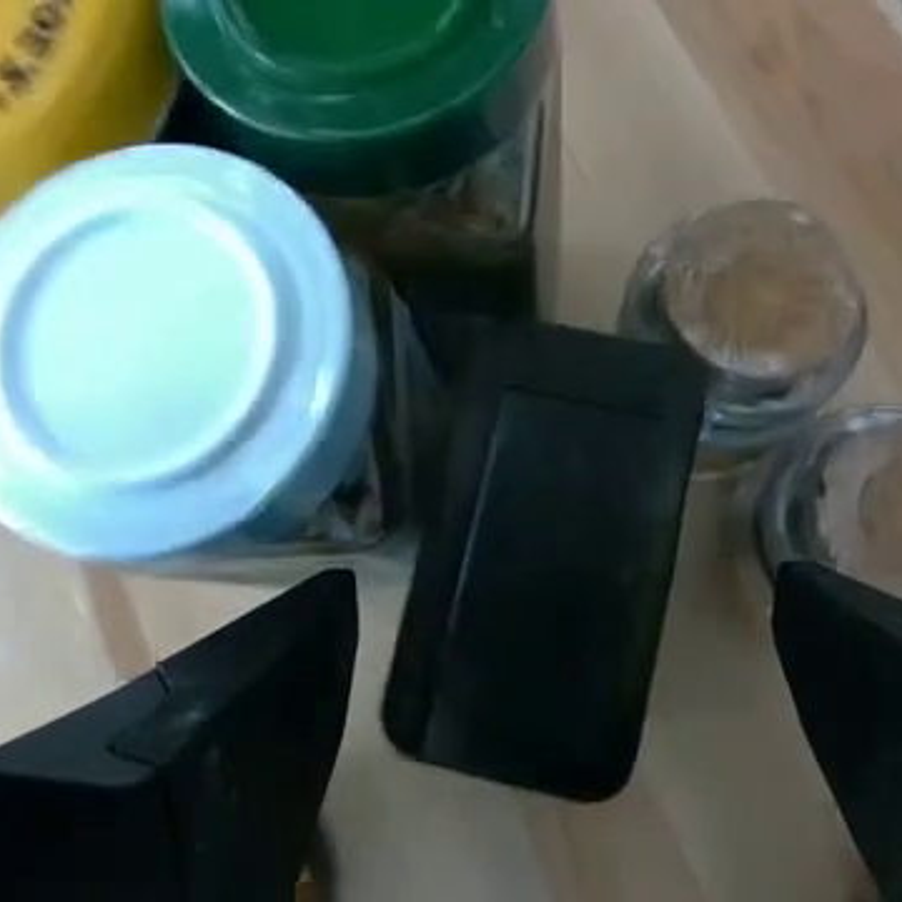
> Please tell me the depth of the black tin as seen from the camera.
roughly 96 mm
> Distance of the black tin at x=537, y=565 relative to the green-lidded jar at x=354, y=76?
roughly 58 mm
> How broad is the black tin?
roughly 29 mm
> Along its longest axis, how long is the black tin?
roughly 54 mm
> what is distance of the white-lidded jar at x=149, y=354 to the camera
roughly 81 mm
